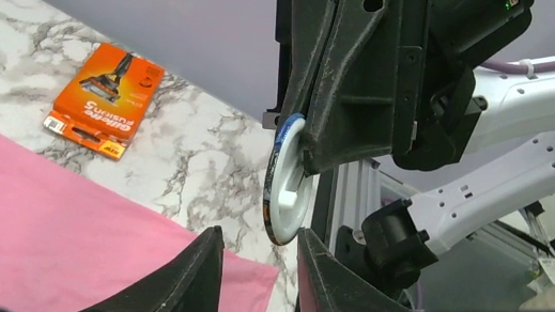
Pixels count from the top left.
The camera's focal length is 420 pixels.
The lateral move that lines the hand up with the pink T-shirt at (32,240) is 237 mm to the left.
The z-distance from the camera to the pink T-shirt at (32,240) is 413 mm.
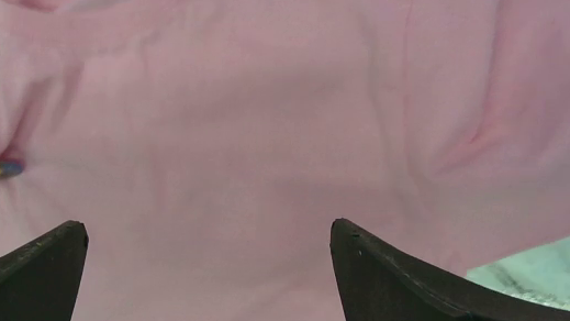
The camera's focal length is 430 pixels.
The lateral move that lines the hand up with the clothing at (278,72) is 39 mm to the right.
The z-distance from the camera to the clothing at (278,72) is 252 mm.
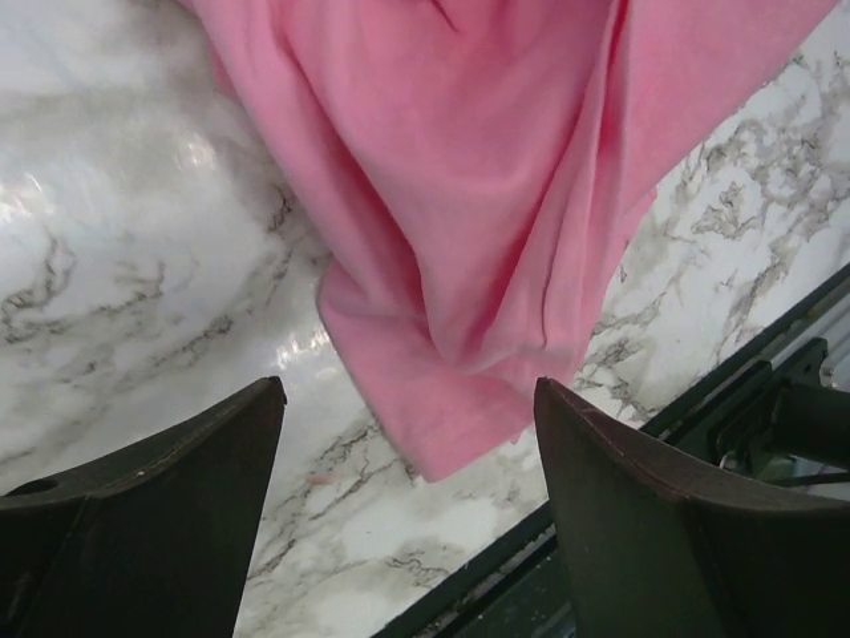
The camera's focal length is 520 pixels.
The lateral move that lines the hand up with the clothing at (473,149) is 22 mm to the right.
The z-distance from the camera to the clothing at (473,149) is 179 mm.
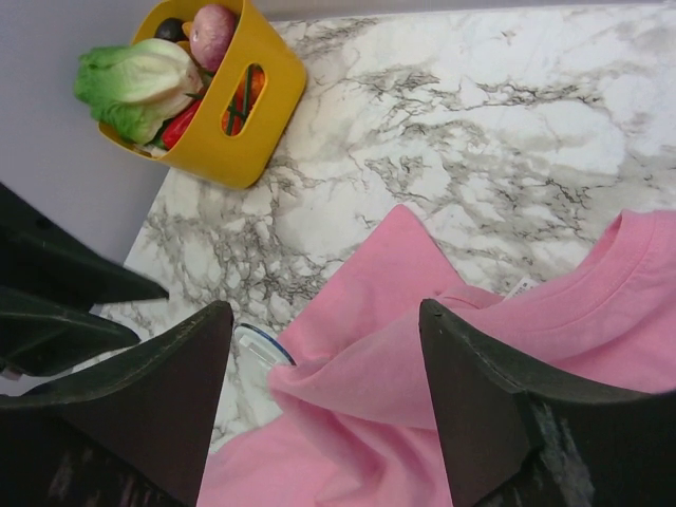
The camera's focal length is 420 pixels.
The lateral move that lines the hand up with the clothing at (353,443) is 14 mm to the right.
The z-distance from the camera to the clothing at (353,443) is 274 mm.
